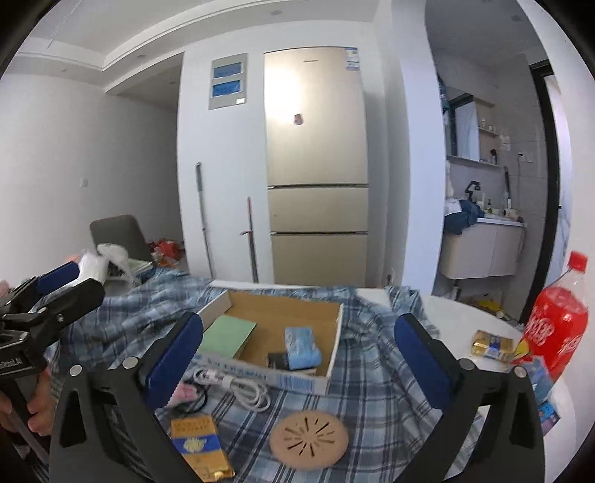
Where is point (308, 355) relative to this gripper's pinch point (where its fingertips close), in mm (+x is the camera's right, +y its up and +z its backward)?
(14, -101, -142)

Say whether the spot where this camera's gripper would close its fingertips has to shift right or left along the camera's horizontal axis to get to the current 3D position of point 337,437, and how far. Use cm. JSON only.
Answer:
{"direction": "right", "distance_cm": 4.2}

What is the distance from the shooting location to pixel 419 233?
1.21 meters

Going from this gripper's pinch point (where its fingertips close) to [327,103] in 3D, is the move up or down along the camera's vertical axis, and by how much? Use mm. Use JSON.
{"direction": "up", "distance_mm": 782}

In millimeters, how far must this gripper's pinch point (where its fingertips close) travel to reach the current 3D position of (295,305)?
312

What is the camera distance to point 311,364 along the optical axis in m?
0.27

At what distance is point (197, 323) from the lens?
9.9cm

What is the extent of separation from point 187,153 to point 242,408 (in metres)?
1.95

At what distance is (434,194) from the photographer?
3.701ft

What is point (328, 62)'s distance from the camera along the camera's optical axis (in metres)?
0.92

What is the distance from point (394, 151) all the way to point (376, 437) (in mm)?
1591

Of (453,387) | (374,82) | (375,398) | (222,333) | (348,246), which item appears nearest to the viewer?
(453,387)

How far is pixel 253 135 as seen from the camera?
1.57 metres

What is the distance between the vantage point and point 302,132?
1.06 meters

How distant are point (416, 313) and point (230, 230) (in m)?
1.64

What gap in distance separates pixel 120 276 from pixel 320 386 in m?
0.57

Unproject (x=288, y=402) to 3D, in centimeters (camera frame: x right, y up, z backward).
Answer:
(-1.0, -19.7, -24.3)

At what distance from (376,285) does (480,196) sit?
119.2cm

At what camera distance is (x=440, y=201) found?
44.59 inches

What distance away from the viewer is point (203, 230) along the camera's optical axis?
1831 mm

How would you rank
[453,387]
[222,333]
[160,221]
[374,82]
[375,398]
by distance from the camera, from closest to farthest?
[453,387], [375,398], [222,333], [374,82], [160,221]

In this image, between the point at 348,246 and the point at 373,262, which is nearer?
the point at 348,246

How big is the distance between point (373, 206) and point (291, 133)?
892mm

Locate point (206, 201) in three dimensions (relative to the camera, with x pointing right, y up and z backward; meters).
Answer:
(-0.749, 0.389, -1.766)

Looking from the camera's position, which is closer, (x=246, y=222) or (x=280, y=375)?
(x=280, y=375)

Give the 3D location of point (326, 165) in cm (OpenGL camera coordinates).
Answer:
(15.1, 41.8, -110.5)

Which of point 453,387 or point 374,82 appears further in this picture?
point 374,82
